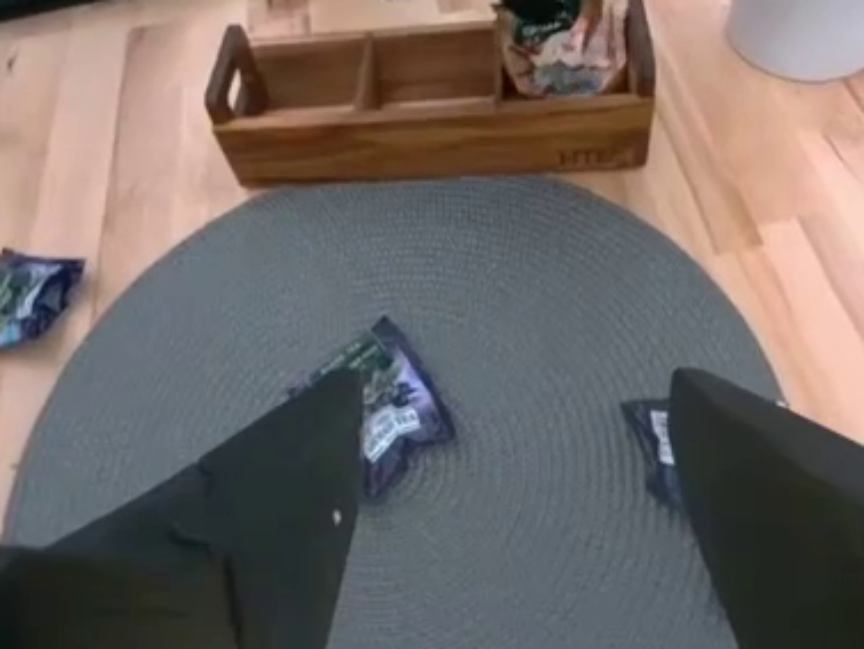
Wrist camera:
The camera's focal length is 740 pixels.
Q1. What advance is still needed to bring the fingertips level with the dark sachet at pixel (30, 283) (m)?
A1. Around 0.299 m to go.

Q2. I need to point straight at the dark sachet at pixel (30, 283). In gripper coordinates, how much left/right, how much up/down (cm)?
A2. Shift 25.5 cm left and 9.9 cm down.

